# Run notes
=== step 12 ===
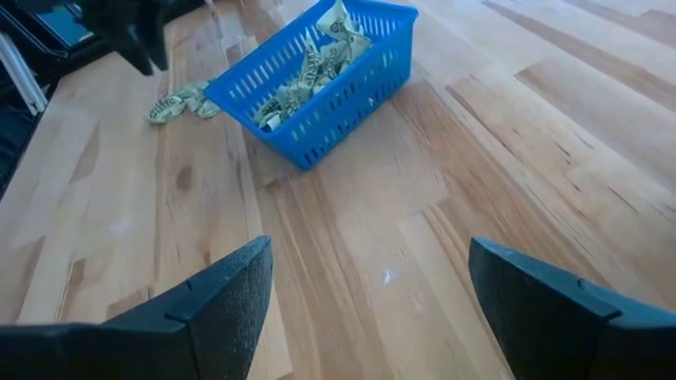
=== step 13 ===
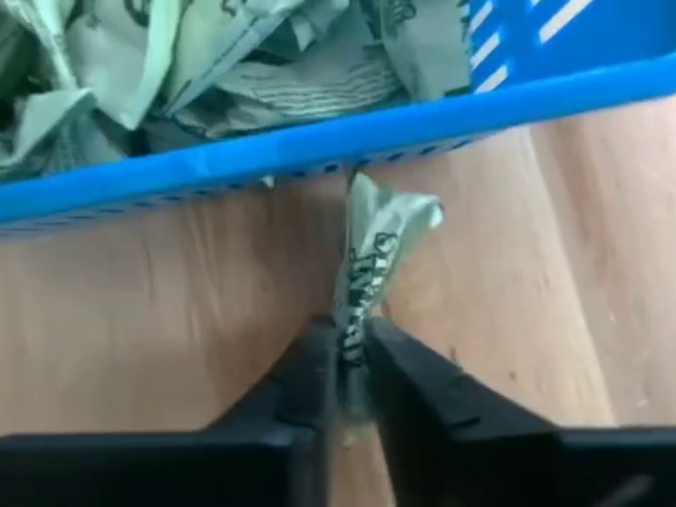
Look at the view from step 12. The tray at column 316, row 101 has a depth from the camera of 24.4 cm.
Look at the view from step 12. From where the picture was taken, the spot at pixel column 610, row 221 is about 18.2 cm away.
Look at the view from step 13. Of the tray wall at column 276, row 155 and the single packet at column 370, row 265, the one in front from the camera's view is the tray wall.
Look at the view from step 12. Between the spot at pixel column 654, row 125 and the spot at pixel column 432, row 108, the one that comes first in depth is the spot at pixel column 654, row 125.
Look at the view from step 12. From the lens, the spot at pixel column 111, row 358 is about 4.2 cm away.
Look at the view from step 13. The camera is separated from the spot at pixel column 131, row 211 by 9.8 cm.
